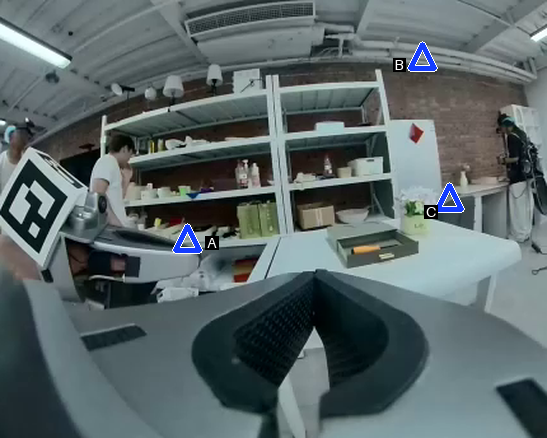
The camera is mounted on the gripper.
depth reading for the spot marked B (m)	1.4
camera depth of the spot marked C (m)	1.5
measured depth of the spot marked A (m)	1.7
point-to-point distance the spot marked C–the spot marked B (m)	1.8
